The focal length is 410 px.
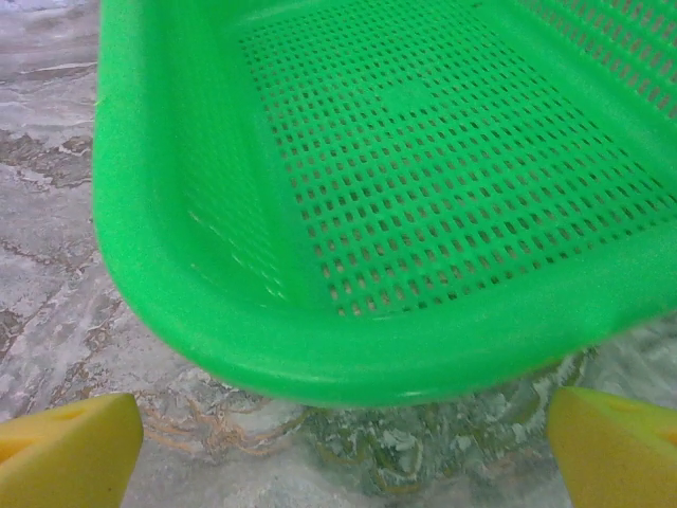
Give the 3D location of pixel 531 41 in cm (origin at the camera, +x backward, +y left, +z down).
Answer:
(-26.7, -12.5, -13.9)

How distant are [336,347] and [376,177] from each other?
15.6cm

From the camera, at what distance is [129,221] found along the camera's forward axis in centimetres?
9.0

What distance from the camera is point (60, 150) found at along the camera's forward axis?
26.6cm

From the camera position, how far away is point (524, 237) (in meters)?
0.19

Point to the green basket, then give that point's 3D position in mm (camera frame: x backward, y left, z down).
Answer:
(317, 349), at (-72, 4, 17)

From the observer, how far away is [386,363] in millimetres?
70

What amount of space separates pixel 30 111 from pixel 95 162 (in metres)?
0.26

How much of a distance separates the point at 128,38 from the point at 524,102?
0.20 metres

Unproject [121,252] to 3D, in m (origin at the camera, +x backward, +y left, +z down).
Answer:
(-0.086, 0.046, 0.000)

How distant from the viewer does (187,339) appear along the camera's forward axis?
0.247ft

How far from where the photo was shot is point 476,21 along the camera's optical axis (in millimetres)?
293

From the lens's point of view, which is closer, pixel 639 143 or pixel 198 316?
pixel 198 316

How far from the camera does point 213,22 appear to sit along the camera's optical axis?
29.5 centimetres

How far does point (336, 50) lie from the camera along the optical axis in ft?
0.95

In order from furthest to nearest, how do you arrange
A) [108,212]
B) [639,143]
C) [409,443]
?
[639,143] → [409,443] → [108,212]

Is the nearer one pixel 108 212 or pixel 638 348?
pixel 108 212

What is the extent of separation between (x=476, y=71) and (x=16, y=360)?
29.2 cm
